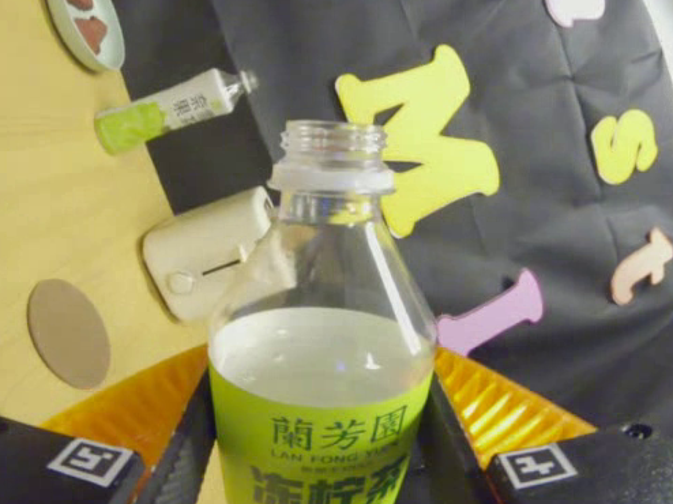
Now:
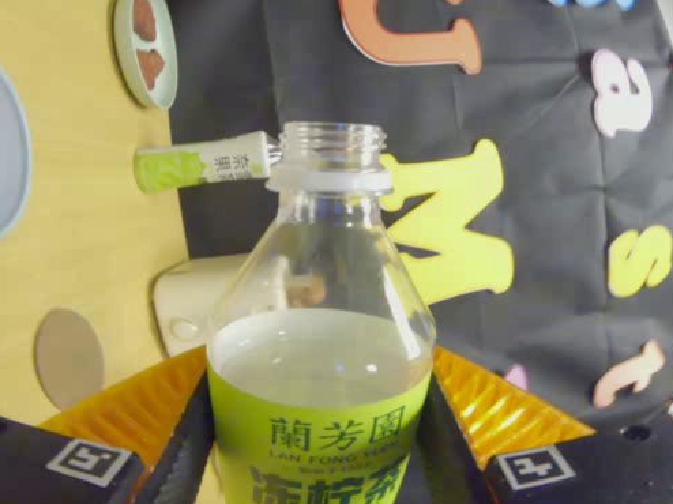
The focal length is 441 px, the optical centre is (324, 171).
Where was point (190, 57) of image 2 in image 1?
[131, 17]
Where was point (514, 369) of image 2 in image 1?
[522, 274]
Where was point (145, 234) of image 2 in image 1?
[122, 196]
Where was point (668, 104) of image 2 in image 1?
out of view
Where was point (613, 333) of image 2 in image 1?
[615, 223]
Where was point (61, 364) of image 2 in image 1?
[60, 336]
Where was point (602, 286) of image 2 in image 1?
[593, 176]
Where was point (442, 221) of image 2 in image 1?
[415, 131]
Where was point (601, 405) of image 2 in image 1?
[621, 302]
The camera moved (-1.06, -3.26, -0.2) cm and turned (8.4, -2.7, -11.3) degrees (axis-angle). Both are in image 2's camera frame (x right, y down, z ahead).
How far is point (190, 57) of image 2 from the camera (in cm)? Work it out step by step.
Match in image 1: (131, 17)
Lens distortion: too large to triangulate
Depth ≈ 75.2 cm
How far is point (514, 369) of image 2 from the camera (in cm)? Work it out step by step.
Match in image 1: (522, 274)
Lens distortion: too large to triangulate
Depth ≈ 83.0 cm
